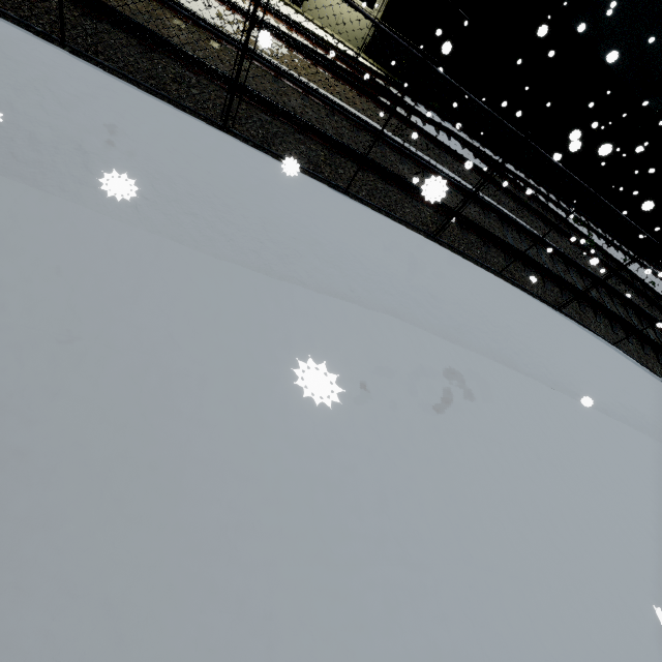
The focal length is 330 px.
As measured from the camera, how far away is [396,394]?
3.34 m

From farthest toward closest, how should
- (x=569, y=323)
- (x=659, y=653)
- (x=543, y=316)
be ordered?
(x=569, y=323) > (x=543, y=316) > (x=659, y=653)

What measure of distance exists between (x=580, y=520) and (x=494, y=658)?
2.03 m

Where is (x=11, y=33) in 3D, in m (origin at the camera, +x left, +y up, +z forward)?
(3.77, 3.51, 3.91)

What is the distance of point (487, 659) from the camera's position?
2291 millimetres

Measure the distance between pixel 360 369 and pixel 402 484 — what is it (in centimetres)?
109

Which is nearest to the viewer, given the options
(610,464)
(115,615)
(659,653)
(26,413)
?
(115,615)

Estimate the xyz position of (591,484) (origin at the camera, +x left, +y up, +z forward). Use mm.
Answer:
(-3221, -1902, 4098)

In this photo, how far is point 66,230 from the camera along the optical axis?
8.61 feet

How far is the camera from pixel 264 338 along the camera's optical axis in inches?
116

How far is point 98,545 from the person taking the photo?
169cm

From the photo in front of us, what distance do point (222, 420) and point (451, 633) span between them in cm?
215

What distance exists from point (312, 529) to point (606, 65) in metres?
22.8

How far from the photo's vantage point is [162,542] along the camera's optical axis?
1.82 meters

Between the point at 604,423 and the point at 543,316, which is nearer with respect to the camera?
the point at 604,423

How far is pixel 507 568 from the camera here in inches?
110

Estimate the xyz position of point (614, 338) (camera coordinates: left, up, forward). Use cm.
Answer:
(-737, -20, 859)

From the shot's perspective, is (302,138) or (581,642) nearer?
(581,642)

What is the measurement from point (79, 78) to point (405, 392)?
5.38 metres

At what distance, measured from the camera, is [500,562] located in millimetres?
2789

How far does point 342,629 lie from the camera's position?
1.98m

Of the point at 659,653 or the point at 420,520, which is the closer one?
the point at 420,520

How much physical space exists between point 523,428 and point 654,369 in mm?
7858
